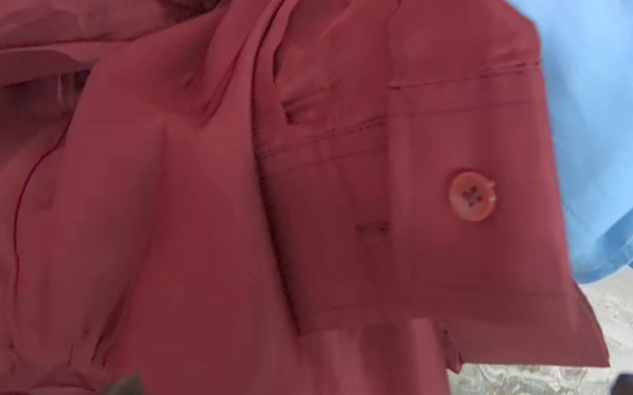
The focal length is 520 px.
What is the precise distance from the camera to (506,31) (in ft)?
0.403

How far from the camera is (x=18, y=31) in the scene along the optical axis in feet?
0.887

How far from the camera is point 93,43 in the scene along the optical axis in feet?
0.892

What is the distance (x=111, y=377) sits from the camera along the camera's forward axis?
0.615 ft

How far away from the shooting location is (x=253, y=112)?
0.580 ft
